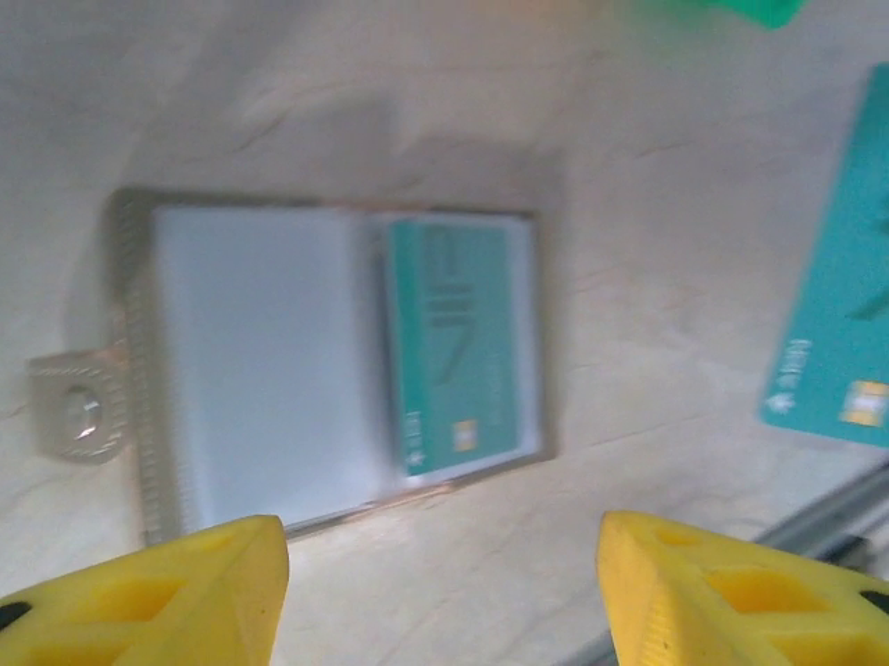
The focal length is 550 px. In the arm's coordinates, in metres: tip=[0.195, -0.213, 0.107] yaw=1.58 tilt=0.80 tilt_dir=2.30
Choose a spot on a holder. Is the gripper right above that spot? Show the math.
Holder: at (250, 361)
Going straight down, the gripper lands at: (256, 462)
Error right in the picture ≈ -0.002 m
Error up in the picture ≈ 0.030 m
Picture right, in the arm's axes = (cos(yaw), sin(yaw)) = (cos(1.58), sin(1.58)) = (-0.009, 1.000)
Picture up, in the arm's axes = (-sin(yaw), cos(yaw)) = (-1.000, -0.009)
Move = error right · picture right + error up · picture up = -0.002 · (-0.009, 1.000) + 0.030 · (-1.000, -0.009) = (-0.030, -0.002) m
Goal = tip + move = (0.195, -0.213) + (-0.030, -0.002) = (0.165, -0.215) m
Distance to move = √((-0.030)² + (-0.002)²) = 0.030 m
Lined up (within 0.02 m)? 0.030 ≥ 0.02, so no
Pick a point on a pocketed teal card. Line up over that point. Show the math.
Pocketed teal card: at (457, 348)
Going straight down, the gripper lands at: (256, 462)
Error right in the picture ≈ 0.068 m
Error up in the picture ≈ 0.033 m
Picture right, in the arm's axes = (cos(yaw), sin(yaw)) = (cos(1.58), sin(1.58)) = (-0.009, 1.000)
Picture up, in the arm's axes = (-sin(yaw), cos(yaw)) = (-1.000, -0.009)
Move = error right · picture right + error up · picture up = 0.068 · (-0.009, 1.000) + 0.033 · (-1.000, -0.009) = (-0.034, 0.068) m
Goal = tip + move = (0.195, -0.213) + (-0.034, 0.068) = (0.161, -0.145) m
Distance to move = √((-0.034)² + 0.068²) = 0.076 m
Lined up to begin with (within 0.02 m)? 0.076 ≥ 0.02, so no
